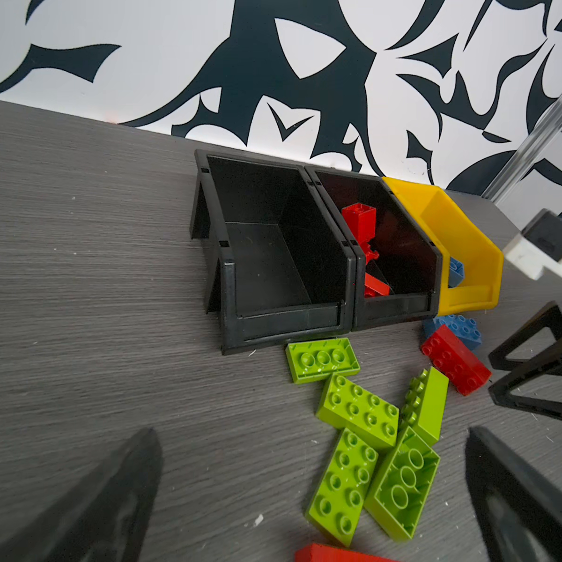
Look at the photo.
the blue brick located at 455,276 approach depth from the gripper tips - 0.28 m.
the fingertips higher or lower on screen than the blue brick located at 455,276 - Lower.
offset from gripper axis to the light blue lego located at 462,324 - Right: 0.19 m / down: 0.14 m.
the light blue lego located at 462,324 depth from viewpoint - 0.38 m.
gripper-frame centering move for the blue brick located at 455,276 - Right: 0.19 m / down: 0.09 m.
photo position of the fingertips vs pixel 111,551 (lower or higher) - Higher.
